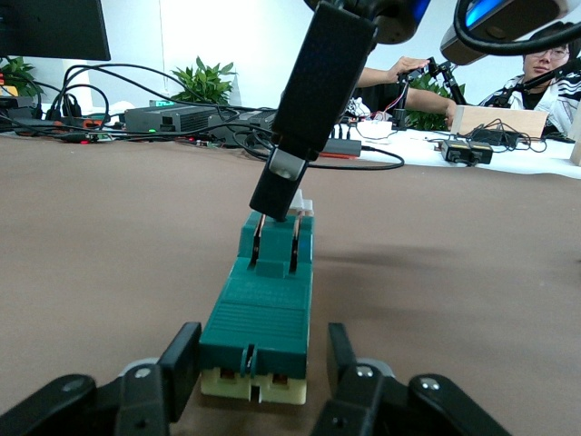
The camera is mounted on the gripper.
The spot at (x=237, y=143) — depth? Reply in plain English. Seen from the camera, the spot at (x=237, y=143) lies at a depth of 63.0 cm.
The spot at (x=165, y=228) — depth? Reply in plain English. Seen from the camera, the spot at (x=165, y=228) lies at a depth of 31.0 cm.
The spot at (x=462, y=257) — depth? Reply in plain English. Seen from the camera, the spot at (x=462, y=257) lies at a depth of 28.9 cm.
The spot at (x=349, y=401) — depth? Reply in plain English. Seen from the camera, the spot at (x=349, y=401) lies at a depth of 9.9 cm.
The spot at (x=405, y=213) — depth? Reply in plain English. Seen from the camera, the spot at (x=405, y=213) lies at a depth of 38.0 cm.
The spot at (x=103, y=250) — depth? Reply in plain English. Seen from the camera, the spot at (x=103, y=250) lies at a depth of 26.5 cm.
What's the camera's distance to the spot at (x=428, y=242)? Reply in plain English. The spot at (x=428, y=242) appears at a camera distance of 31.3 cm.
